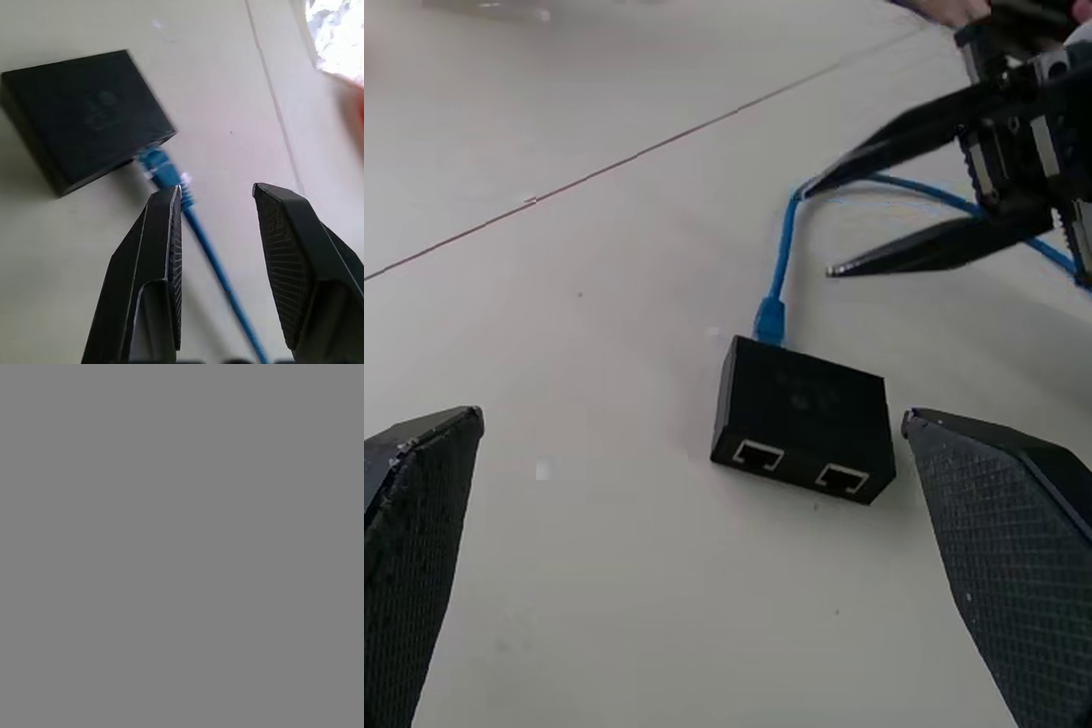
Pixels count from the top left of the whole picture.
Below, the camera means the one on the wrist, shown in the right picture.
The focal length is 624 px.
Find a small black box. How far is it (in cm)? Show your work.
Location: (800, 419)
Edge pixels: (718, 397), (892, 444)
Apparent span = √((892 − 718)² + (444 − 397)²) = 180 px
Actual span ≈ 5.7 cm
Depth = focal length × actual span / apparent span = 624 × 5.7 / 180 = 19.8 cm
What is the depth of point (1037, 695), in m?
0.068
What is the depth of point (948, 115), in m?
0.213
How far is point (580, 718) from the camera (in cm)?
12.6
